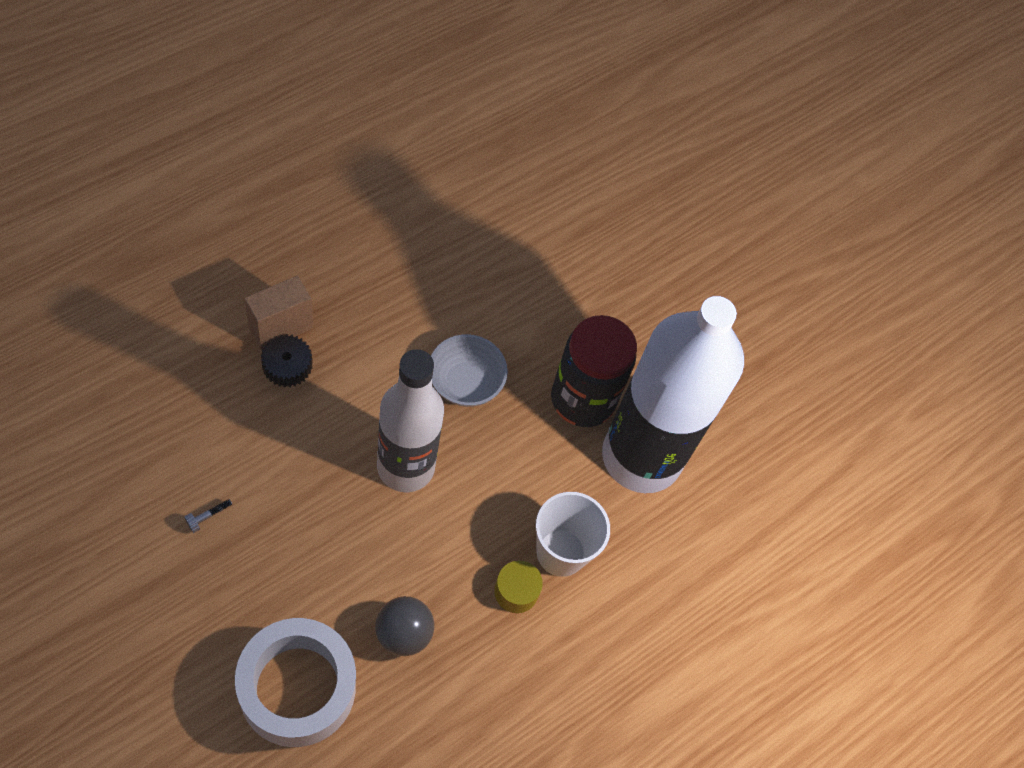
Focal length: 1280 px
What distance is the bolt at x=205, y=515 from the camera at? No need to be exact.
Maybe 1.3 m.
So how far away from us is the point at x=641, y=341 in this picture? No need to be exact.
Roughly 1.4 m from the viewpoint.
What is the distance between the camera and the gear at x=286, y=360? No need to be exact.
It's roughly 1.4 m from the lens.
